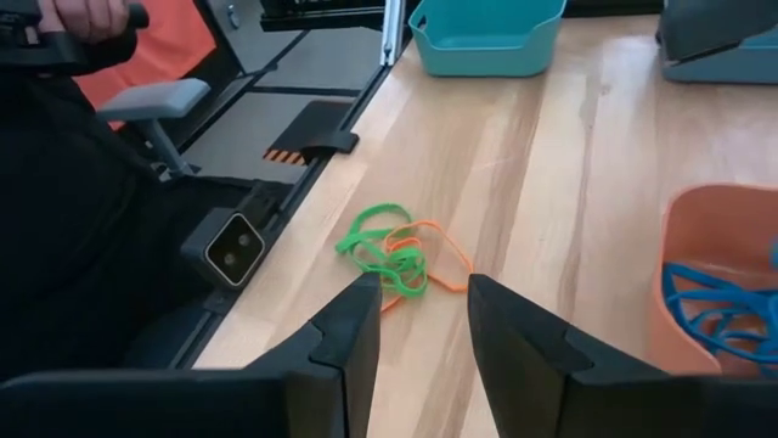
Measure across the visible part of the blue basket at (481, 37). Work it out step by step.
Actual size: about 13.8 cm
Opposite edges: (415, 38), (554, 38)
Apparent size = 554 - 415 = 139 px
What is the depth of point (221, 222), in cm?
28.1
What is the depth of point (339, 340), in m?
0.066
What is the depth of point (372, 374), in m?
0.083
